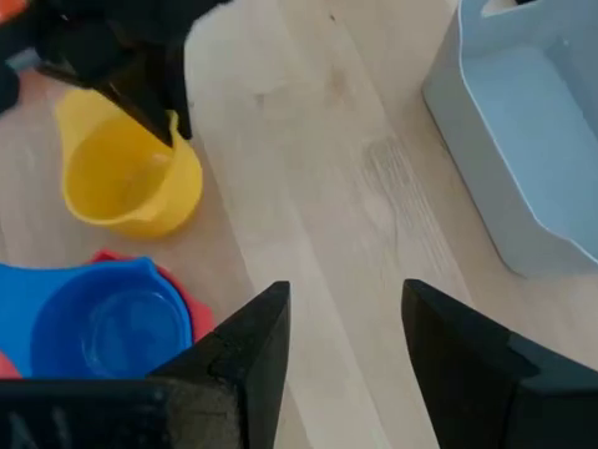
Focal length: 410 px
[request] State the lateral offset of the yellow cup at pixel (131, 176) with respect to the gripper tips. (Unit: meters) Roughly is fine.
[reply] 0.13 meters left
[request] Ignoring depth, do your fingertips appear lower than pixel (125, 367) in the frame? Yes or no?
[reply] no
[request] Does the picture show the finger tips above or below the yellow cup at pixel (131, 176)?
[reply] below
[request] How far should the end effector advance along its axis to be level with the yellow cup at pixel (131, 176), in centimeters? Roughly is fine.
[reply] 17 centimeters
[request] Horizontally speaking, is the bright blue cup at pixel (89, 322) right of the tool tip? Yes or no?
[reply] no
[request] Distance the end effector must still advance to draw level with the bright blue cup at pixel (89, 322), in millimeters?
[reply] 105 millimeters
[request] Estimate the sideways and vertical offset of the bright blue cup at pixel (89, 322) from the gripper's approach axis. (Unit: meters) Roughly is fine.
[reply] 0.14 meters left, 0.08 meters down
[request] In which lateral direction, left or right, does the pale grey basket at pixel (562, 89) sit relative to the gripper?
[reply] right
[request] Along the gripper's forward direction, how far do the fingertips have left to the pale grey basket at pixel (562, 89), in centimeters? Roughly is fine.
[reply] 26 centimeters
